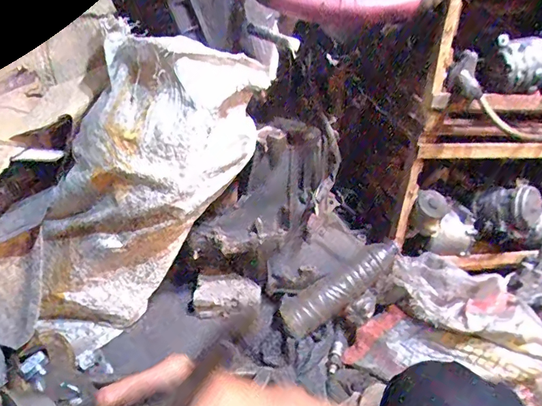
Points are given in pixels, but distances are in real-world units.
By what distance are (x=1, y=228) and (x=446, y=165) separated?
955 mm

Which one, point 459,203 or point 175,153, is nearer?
point 175,153

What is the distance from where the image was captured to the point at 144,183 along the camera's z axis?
0.747m

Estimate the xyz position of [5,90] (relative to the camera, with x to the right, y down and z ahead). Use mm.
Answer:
(-644, -273, 1044)

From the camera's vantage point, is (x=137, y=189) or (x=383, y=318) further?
(x=383, y=318)

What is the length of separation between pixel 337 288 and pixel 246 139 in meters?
0.399

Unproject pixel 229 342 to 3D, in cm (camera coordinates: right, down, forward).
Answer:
(-10.4, 34.6, 106.5)

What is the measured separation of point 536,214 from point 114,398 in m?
1.089

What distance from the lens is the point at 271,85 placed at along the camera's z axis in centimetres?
91.9

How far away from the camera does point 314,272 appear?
1.004 meters

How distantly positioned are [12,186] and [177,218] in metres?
0.335

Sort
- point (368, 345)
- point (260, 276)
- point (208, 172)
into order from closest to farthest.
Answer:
1. point (208, 172)
2. point (368, 345)
3. point (260, 276)

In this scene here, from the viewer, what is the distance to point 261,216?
98.0cm

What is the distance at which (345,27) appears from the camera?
72.6 centimetres

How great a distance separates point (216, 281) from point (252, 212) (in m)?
0.211

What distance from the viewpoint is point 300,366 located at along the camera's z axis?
36.47 inches

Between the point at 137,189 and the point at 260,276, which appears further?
the point at 260,276

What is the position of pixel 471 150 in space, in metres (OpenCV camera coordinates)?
(0.446, -0.117, 0.958)

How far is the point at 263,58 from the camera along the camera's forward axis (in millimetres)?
874

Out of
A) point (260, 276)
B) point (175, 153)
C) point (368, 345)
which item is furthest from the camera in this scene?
point (260, 276)

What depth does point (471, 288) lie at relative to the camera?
88.2 centimetres

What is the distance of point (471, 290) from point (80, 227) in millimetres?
786

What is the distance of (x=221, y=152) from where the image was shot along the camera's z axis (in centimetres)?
81.0
